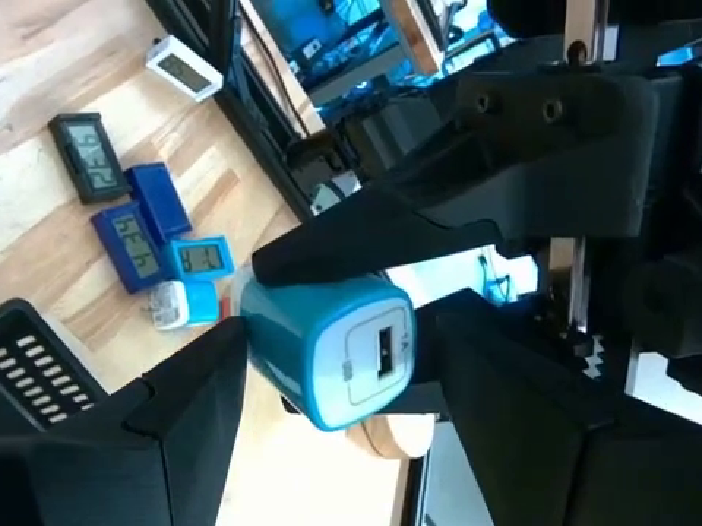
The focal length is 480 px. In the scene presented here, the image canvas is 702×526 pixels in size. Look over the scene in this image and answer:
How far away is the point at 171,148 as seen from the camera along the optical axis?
0.408 meters

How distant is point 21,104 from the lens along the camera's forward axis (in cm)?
29.7

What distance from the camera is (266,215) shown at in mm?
500

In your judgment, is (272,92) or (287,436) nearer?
(287,436)

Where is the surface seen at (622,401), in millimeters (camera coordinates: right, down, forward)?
(38, 19, 70)

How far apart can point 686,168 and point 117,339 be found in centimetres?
31.9

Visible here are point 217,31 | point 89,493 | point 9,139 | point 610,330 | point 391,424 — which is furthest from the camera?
point 391,424

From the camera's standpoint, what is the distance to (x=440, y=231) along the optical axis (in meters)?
0.102

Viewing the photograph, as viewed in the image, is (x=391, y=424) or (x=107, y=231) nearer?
(x=107, y=231)

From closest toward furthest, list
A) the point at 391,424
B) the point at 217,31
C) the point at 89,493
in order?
the point at 89,493
the point at 217,31
the point at 391,424

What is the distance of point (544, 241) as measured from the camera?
139 millimetres

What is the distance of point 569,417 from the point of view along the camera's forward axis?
65mm

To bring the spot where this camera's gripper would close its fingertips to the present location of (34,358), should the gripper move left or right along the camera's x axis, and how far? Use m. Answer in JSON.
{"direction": "left", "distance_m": 0.165}

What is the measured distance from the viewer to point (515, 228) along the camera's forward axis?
10.5 centimetres

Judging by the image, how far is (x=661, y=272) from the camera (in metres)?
0.112

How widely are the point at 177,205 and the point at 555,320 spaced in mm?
312

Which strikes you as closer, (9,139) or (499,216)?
(499,216)

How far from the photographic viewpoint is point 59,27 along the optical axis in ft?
1.114

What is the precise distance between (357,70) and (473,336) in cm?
154.1

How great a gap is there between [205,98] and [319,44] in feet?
6.504

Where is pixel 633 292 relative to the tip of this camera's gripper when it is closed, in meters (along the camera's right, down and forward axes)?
(0.066, -0.011, 0.007)

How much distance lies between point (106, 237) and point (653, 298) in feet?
1.041

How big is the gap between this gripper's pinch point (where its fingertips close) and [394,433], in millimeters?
465

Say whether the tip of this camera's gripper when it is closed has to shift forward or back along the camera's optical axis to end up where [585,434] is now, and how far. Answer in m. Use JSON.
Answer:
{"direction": "back", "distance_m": 0.048}

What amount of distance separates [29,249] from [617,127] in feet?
1.023

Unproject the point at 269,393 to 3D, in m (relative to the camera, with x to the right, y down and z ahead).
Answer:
(-0.075, 0.119, 0.430)

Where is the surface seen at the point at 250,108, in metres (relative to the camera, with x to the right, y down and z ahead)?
(-0.104, -0.160, 0.484)
